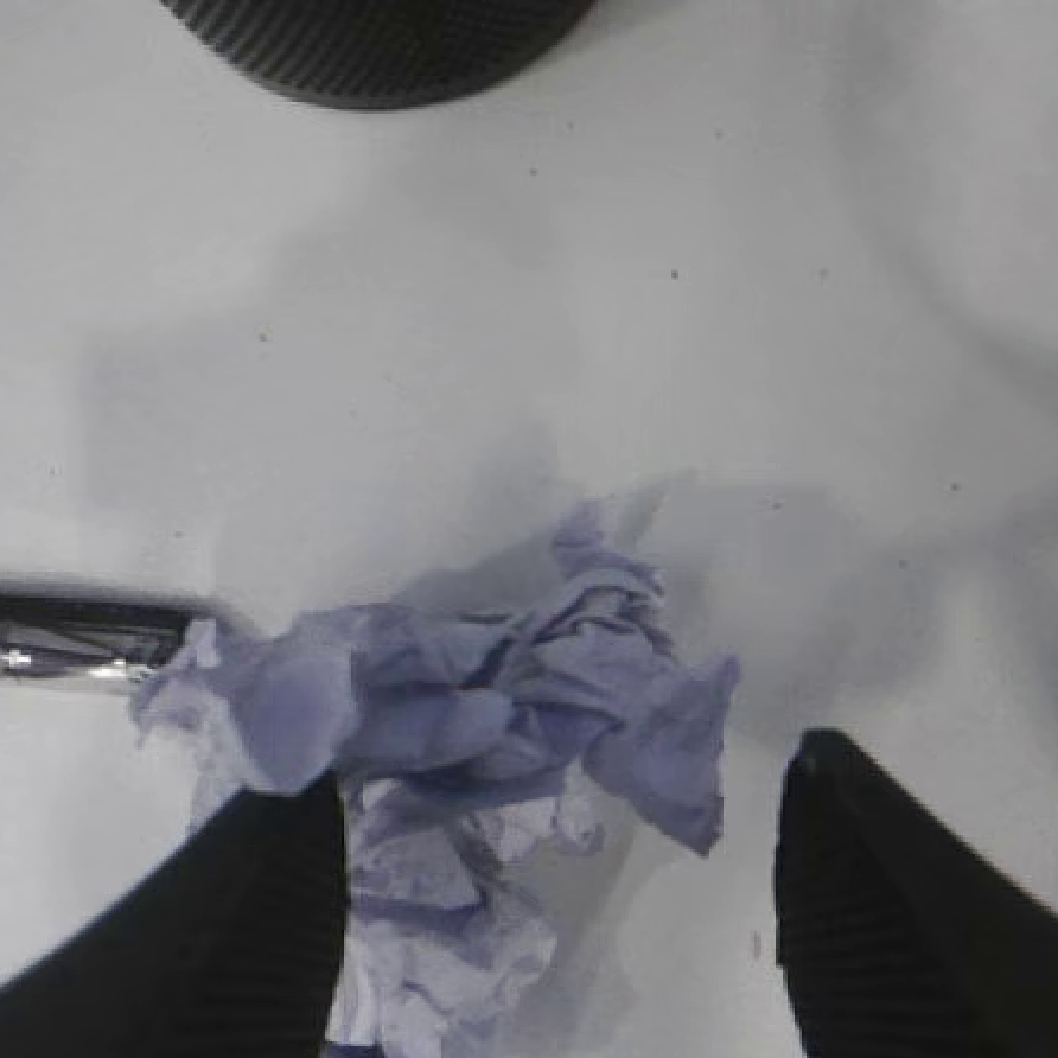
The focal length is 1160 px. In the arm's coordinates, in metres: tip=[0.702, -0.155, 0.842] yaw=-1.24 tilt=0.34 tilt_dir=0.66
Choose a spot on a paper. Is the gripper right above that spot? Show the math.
Paper: at (487, 784)
Spot straight below the gripper: (564, 720)
Gap right in the image ~ -0.009 m
Gap up in the image ~ -0.008 m
Image right, in the arm's axes = (cos(yaw), sin(yaw)) = (cos(-1.24), sin(-1.24)) = (0.325, -0.946)
Image up, in the arm's axes = (-sin(yaw), cos(yaw)) = (0.946, 0.325)
Move = gap right * image right + gap up * image up = -0.009 * (0.325, -0.946) + (-0.008) * (0.946, 0.325) = (-0.010, 0.006) m
New position = tip + move = (0.702, -0.155) + (-0.010, 0.006) = (0.692, -0.149) m
Length of the move = sqrt((-0.010)**2 + 0.006**2) = 0.012 m
Lined up (within 0.02 m)? 0.012 < 0.02, so yes
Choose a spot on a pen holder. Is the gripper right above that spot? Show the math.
Pen holder: at (333, 53)
Spot straight below the gripper: (564, 720)
Gap right in the image ~ -0.030 m
Gap up in the image ~ 0.081 m
Image right, in the arm's axes = (cos(yaw), sin(yaw)) = (cos(-1.24), sin(-1.24)) = (0.325, -0.946)
Image up, in the arm's axes = (-sin(yaw), cos(yaw)) = (0.946, 0.325)
Move = gap right * image right + gap up * image up = -0.030 * (0.325, -0.946) + 0.081 * (0.946, 0.325) = (0.067, 0.055) m
New position = tip + move = (0.702, -0.155) + (0.067, 0.055) = (0.769, -0.100) m
Length of the move = sqrt(0.067**2 + 0.055**2) = 0.087 m
Lined up (within 0.02 m)? 0.087 >= 0.02, so no
